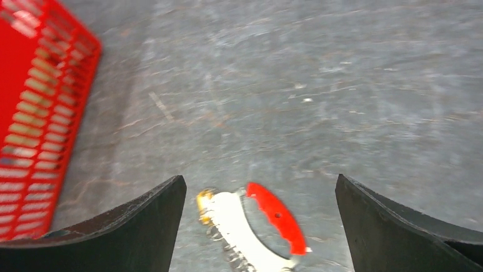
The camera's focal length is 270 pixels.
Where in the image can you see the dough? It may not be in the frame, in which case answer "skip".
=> skip
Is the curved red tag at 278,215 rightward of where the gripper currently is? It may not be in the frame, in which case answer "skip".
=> Yes.
